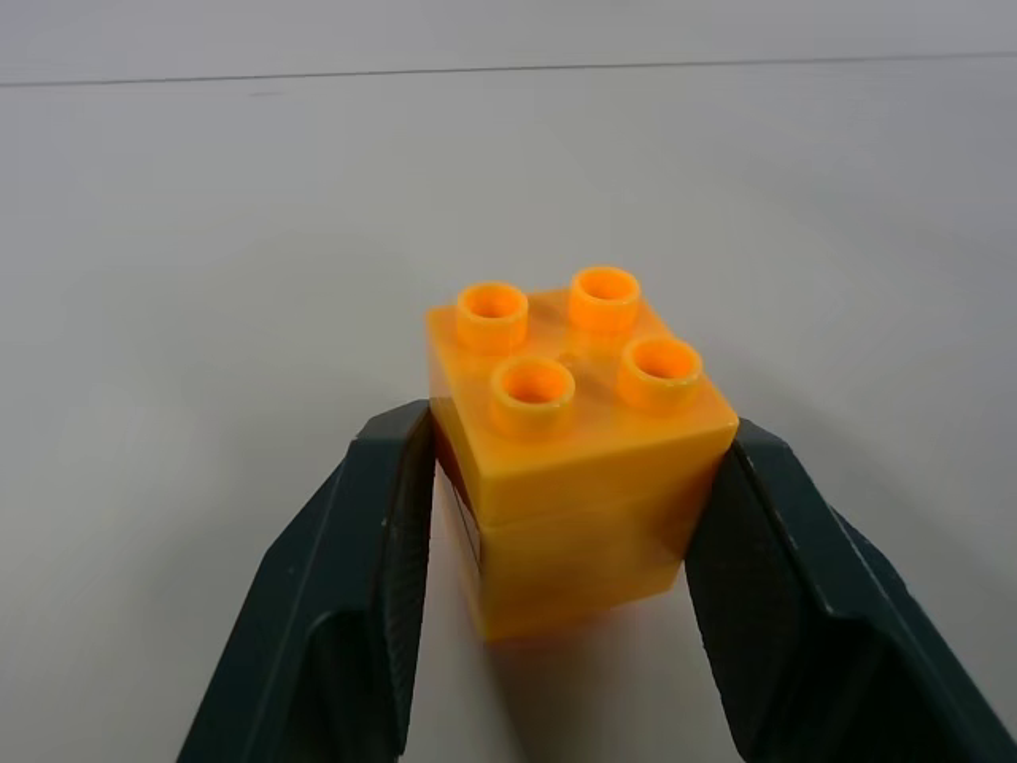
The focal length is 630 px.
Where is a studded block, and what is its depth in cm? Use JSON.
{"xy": [571, 463], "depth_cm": 7.0}
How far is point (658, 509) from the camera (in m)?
0.08
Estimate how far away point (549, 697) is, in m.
0.09
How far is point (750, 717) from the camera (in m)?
0.07
